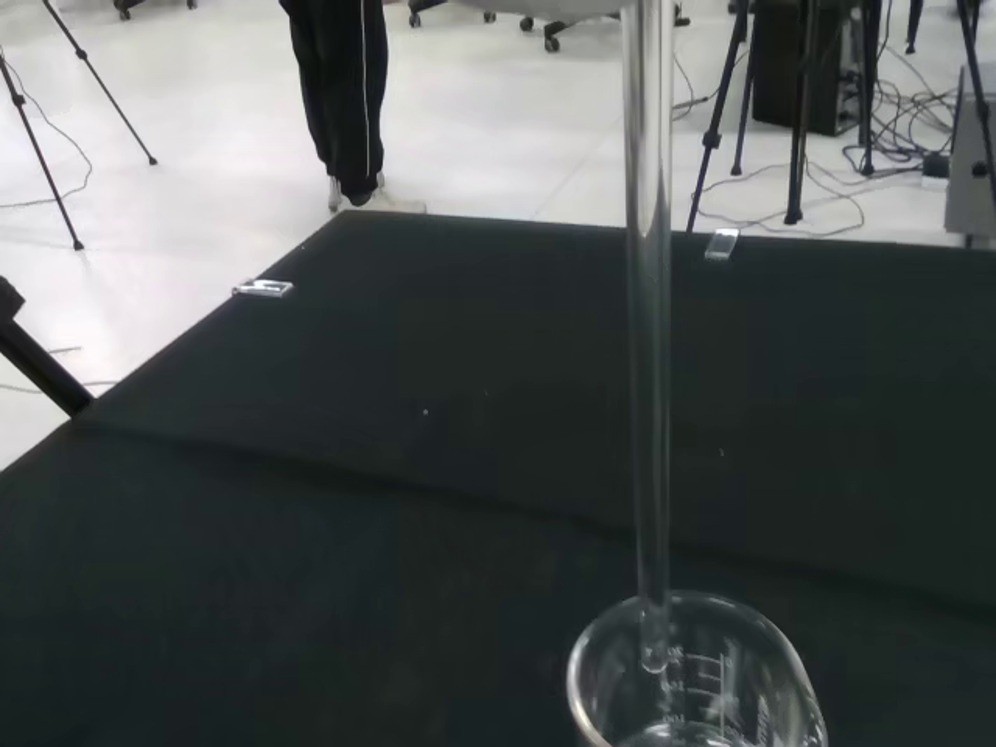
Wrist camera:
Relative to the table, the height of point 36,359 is 0.031 m.
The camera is 0.325 m above the table.
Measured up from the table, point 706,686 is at 0.066 m.
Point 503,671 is 0.000 m above the table.
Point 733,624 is 0.095 m above the table.
